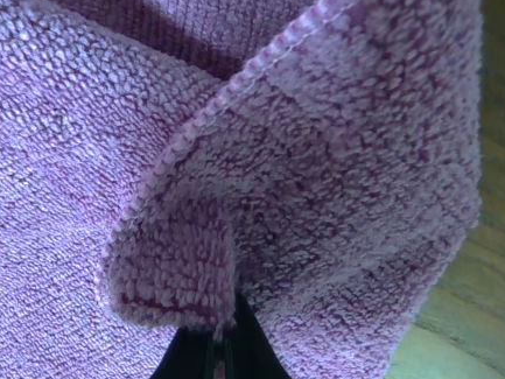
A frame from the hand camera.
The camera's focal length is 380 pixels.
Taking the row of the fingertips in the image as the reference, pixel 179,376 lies below it.
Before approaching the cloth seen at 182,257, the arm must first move 1 centimetre to the left and 2 centimetres up.
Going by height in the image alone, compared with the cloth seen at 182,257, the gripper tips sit lower.
